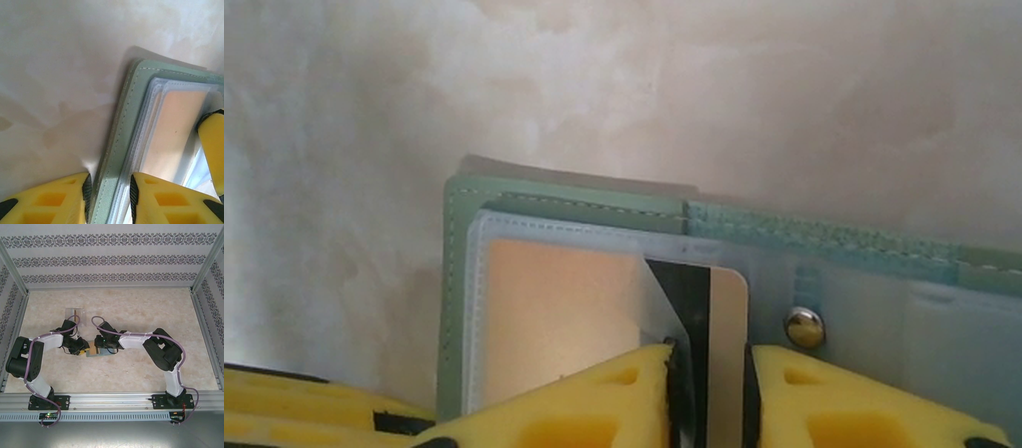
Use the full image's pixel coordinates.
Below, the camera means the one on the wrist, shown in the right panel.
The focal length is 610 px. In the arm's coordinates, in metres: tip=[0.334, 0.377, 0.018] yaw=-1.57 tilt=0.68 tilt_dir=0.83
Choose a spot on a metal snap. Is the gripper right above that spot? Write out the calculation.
Metal snap: pixel (801, 326)
Where the gripper would land: (728, 366)
Offset right in the image ≈ 0.012 m
Offset up in the image ≈ 0.008 m
Image right, in the arm's axes = (cos(yaw), sin(yaw)) = (cos(-1.57), sin(-1.57)) = (0.001, -1.000)
Image up, in the arm's axes = (-sin(yaw), cos(yaw)) = (1.000, 0.001)
Move = offset right · image right + offset up · image up = 0.012 · (0.001, -1.000) + 0.008 · (1.000, 0.001) = (0.008, -0.012) m
Target = tip + move = (0.334, 0.377) + (0.008, -0.012) = (0.342, 0.365) m
Length of the move = √(0.008² + (-0.012)²) = 0.014 m
Lined up (within 0.02 m)? 0.014 < 0.02, so yes
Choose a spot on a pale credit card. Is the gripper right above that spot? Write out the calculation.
Pale credit card: pixel (723, 311)
Where the gripper would land: (728, 366)
Offset right in the image ≈ -0.001 m
Offset up in the image ≈ 0.009 m
Image right, in the arm's axes = (cos(yaw), sin(yaw)) = (cos(-1.57), sin(-1.57)) = (0.001, -1.000)
Image up, in the arm's axes = (-sin(yaw), cos(yaw)) = (1.000, 0.001)
Move = offset right · image right + offset up · image up = -0.001 · (0.001, -1.000) + 0.009 · (1.000, 0.001) = (0.009, 0.001) m
Target = tip + move = (0.334, 0.377) + (0.009, 0.001) = (0.343, 0.378) m
Length of the move = √(0.009² + 0.001²) = 0.009 m
Lined up (within 0.02 m)? 0.009 < 0.02, so yes
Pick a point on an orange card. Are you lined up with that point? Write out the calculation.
Orange card: pixel (550, 311)
Where the gripper would land: (728, 366)
Offset right in the image ≈ -0.038 m
Offset up in the image ≈ 0.004 m
Image right, in the arm's axes = (cos(yaw), sin(yaw)) = (cos(-1.57), sin(-1.57)) = (0.001, -1.000)
Image up, in the arm's axes = (-sin(yaw), cos(yaw)) = (1.000, 0.001)
Move = offset right · image right + offset up · image up = -0.038 · (0.001, -1.000) + 0.004 · (1.000, 0.001) = (0.004, 0.038) m
Target = tip + move = (0.334, 0.377) + (0.004, 0.038) = (0.338, 0.415) m
Length of the move = √(0.004² + 0.038²) = 0.038 m
Lined up (within 0.02 m)? 0.038 ≥ 0.02, so no
